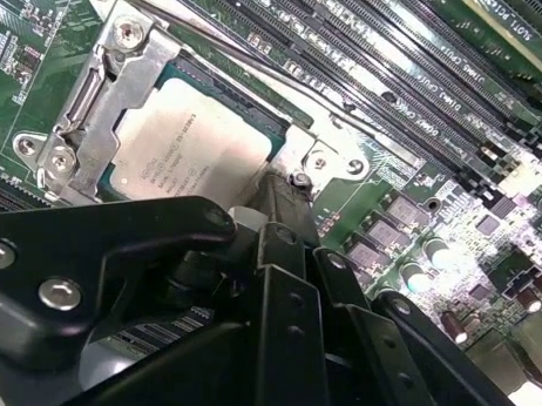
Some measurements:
Operator: distance the spot at pixel (258, 367) and the spot at pixel (142, 28)
Options: 11 cm | 18 cm
Robot: 11 cm
Operator: distance the spot at pixel (334, 270) and the spot at pixel (383, 79)
Options: 2 cm | 3 cm | 12 cm | 6 cm
Robot: 6 cm
Operator: distance the spot at pixel (58, 243) and the spot at pixel (115, 303)
Options: 4 cm | 2 cm | 9 cm
Robot: 2 cm
Operator: What's the camera's distance to the spot at pixel (142, 28)?
Options: 13 cm | 9 cm
Robot: 13 cm
Operator: Camera-to-spot at pixel (58, 243) range?
Options: 5 cm | 8 cm
Robot: 8 cm
Operator: Please tell me the depth of the spot at pixel (258, 367) as seen from the camera.
Options: 7 cm | 10 cm | 5 cm
Robot: 7 cm
